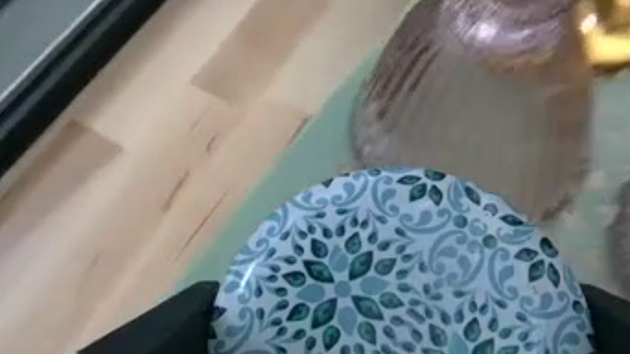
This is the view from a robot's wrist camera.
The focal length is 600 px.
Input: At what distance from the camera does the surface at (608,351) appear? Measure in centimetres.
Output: 8.7
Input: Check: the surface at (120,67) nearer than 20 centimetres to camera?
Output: No.
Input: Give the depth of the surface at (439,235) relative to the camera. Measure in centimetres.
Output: 9.6
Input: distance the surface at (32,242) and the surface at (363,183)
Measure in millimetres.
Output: 274
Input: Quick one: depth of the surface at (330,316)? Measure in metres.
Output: 0.091
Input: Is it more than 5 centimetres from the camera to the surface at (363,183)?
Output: Yes.
